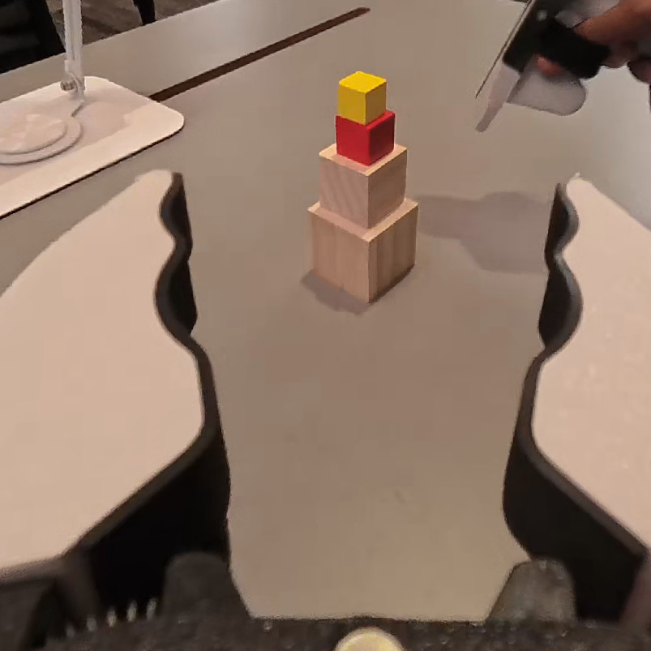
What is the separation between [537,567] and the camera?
63mm

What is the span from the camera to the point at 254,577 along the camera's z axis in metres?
0.304

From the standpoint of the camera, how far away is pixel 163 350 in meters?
0.086

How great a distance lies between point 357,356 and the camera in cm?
38.6

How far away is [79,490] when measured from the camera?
0.072m

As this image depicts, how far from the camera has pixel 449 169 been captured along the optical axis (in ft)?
1.704

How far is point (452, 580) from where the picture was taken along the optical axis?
0.298 m

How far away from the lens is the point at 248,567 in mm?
307

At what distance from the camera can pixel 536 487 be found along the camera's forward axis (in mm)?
74

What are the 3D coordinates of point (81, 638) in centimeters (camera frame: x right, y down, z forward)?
(-1.8, 2.4, 5.7)

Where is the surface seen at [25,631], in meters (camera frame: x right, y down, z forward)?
(-0.025, 0.025, 0.062)
